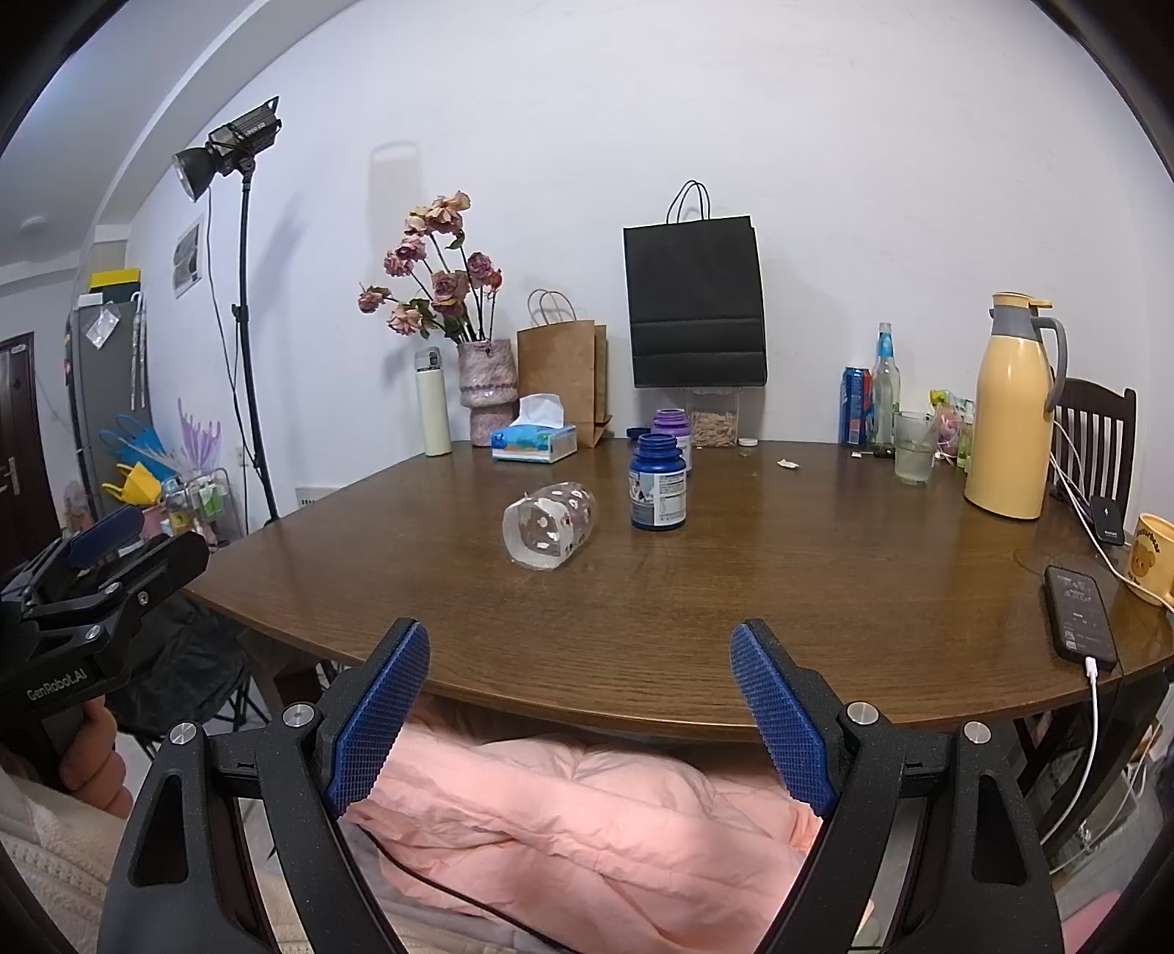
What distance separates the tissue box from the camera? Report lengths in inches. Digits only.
31.5

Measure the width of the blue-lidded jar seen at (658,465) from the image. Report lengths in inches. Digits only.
2.3

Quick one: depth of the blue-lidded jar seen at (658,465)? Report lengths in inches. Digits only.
18.2

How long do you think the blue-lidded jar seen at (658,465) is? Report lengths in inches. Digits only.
4.0

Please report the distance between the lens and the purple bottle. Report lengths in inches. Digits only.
25.4

